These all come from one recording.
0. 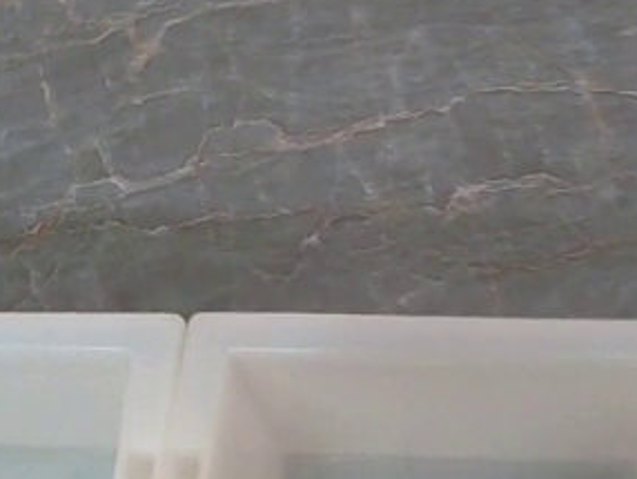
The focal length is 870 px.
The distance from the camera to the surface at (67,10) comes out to thirty-six centimetres.
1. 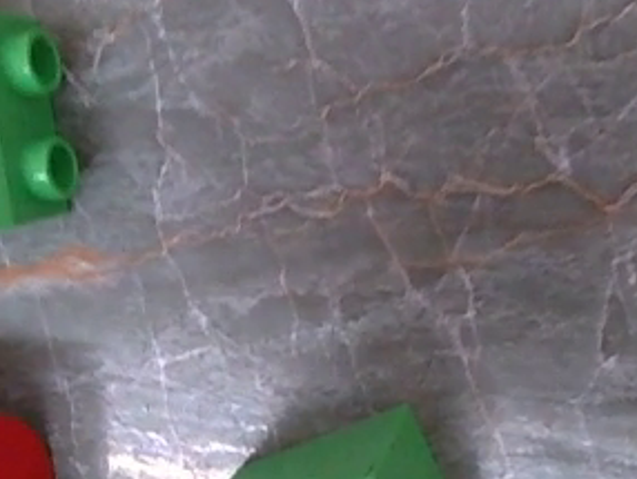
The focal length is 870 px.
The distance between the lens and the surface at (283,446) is fourteen centimetres.
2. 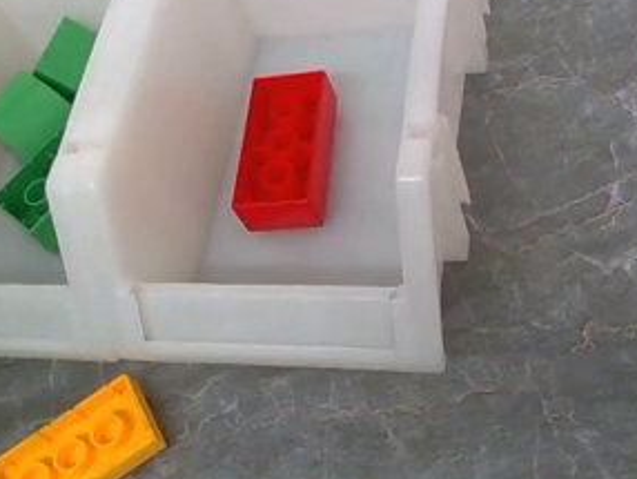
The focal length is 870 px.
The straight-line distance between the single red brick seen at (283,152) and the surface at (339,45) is seven centimetres.
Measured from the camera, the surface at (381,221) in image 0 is twenty-nine centimetres away.
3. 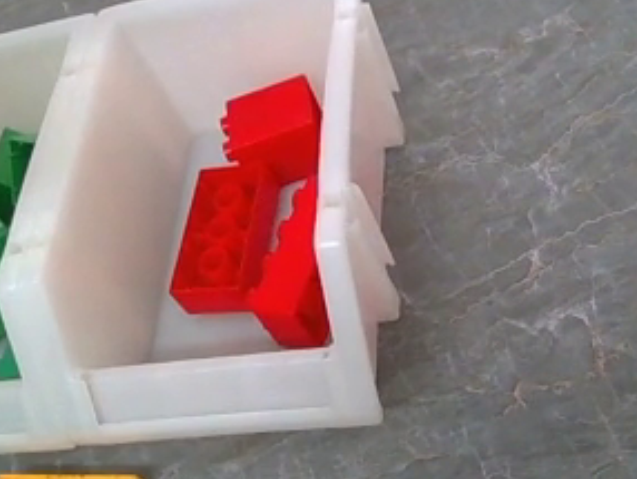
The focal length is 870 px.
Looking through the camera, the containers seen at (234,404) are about thirty centimetres away.
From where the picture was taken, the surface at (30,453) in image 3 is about thirty-seven centimetres away.
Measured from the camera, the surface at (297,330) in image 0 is nineteen centimetres away.
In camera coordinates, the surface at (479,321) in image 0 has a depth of eighteen centimetres.
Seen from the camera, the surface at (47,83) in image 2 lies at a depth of forty-two centimetres.
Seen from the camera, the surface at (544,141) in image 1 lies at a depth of thirteen centimetres.
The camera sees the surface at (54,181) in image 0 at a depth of thirty-two centimetres.
